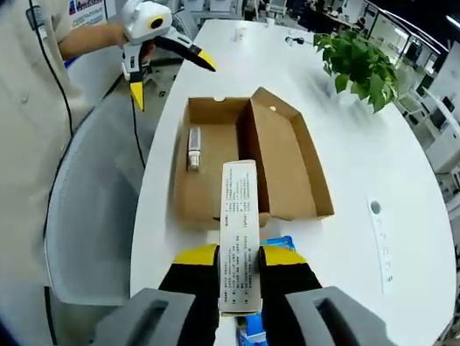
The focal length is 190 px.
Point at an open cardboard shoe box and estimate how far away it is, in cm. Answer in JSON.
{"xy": [287, 159], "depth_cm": 39.2}
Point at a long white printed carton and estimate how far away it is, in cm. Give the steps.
Pixel: (239, 220)
Opposite edges: (219, 238), (259, 237)
Span in pixels = sqrt((259 - 219)**2 + (238 - 237)**2) = 40 px
Real span ~ 2.7 cm
Depth = focal length * real span / span in pixels = 190 * 2.7 / 40 = 12.8 cm
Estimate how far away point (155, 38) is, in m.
0.25
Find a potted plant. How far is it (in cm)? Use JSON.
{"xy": [357, 63], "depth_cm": 44.2}
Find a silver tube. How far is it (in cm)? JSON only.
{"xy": [194, 146], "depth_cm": 40.8}
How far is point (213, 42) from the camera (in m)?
0.86
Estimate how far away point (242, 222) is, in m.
0.12
